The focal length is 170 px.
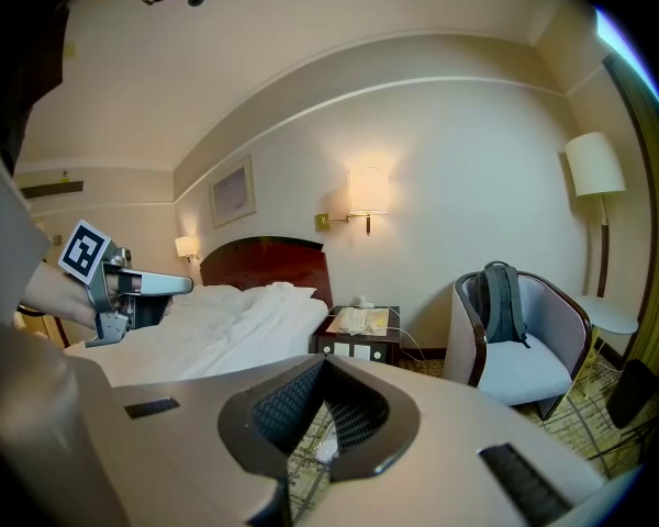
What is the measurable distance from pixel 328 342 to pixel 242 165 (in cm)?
184.5

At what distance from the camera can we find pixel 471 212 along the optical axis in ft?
2.921

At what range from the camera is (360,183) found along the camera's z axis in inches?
36.11

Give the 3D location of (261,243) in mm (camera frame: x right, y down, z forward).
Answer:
(-650, -199, 1524)

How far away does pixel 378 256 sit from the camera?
46.29 inches

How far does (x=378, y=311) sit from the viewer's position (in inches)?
44.51

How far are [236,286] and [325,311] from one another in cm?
118.1

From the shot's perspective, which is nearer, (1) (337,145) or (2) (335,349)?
(2) (335,349)

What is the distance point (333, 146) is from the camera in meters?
1.136

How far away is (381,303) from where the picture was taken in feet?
4.021

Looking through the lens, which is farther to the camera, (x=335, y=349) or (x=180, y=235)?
(x=180, y=235)

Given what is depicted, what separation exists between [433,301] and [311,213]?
1.143 meters

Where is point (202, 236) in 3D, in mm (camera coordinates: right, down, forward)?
(-1756, -389, 1951)

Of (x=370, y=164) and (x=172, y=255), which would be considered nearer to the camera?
(x=370, y=164)

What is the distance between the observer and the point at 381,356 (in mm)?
781

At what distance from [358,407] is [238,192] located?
195.9 cm

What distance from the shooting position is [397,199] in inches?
41.71
